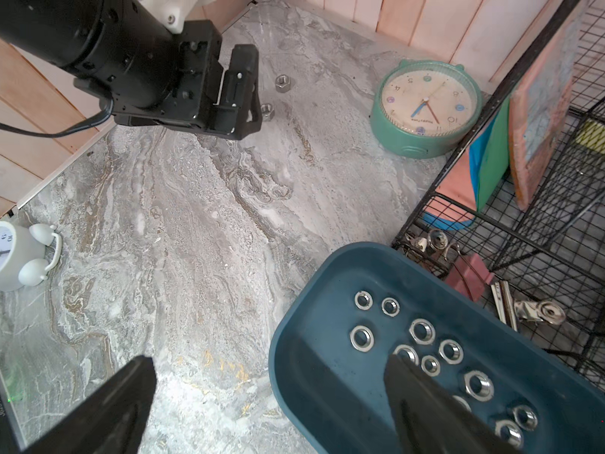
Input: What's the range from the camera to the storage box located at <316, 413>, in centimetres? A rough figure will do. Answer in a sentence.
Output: From the viewpoint of this photo, the storage box located at <316, 413> is 25cm away.
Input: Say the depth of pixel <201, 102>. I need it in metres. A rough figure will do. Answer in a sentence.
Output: The estimated depth of pixel <201, 102> from the camera is 0.17m.
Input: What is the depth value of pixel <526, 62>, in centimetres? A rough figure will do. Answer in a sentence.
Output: From the viewpoint of this photo, pixel <526, 62> is 23cm away.
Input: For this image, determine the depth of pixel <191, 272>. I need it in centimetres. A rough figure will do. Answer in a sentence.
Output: From the lens, pixel <191, 272> is about 32cm away.
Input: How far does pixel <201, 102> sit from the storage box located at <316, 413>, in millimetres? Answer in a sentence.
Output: The straight-line distance between the storage box located at <316, 413> and pixel <201, 102> is 275mm.
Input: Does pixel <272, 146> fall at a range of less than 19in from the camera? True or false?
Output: true
